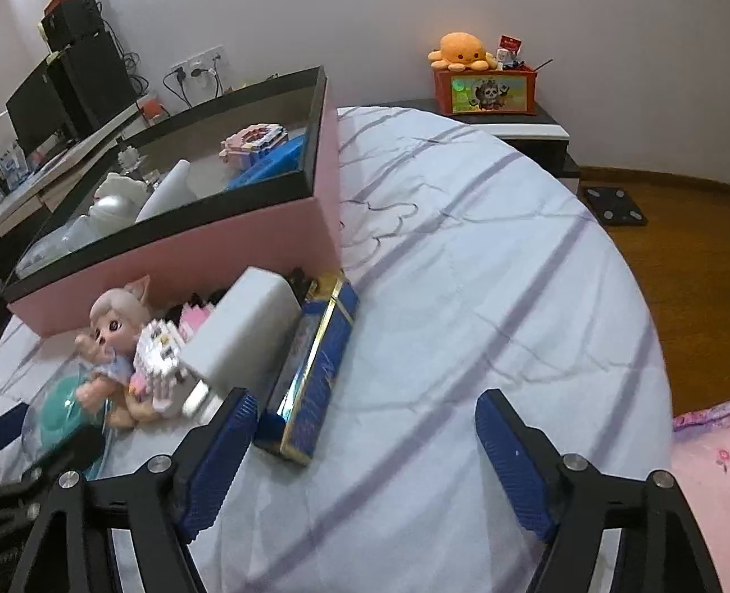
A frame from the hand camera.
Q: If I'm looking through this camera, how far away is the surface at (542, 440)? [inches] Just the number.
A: 2.9
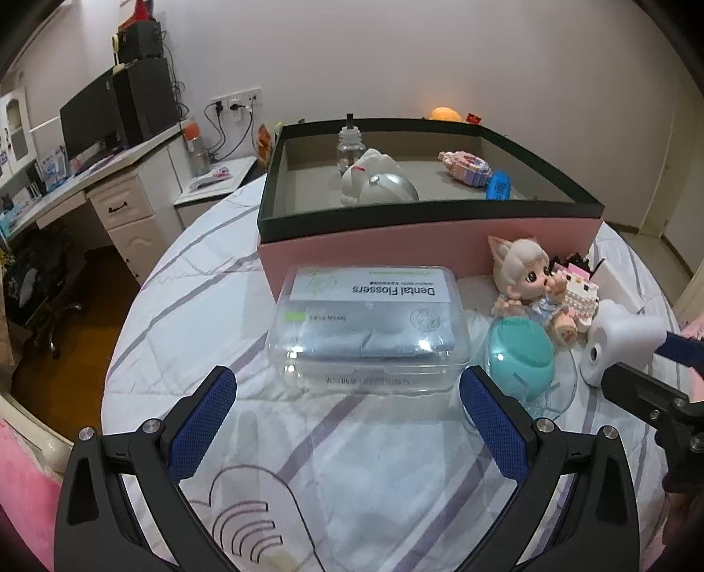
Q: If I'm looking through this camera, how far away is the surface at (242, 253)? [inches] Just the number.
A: 7.9
